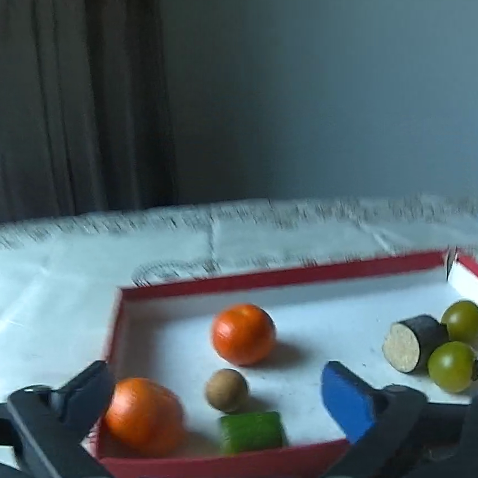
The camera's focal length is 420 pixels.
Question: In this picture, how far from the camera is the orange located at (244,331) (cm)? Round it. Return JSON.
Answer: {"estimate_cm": 27}

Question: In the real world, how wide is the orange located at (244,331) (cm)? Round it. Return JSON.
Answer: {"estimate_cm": 4}

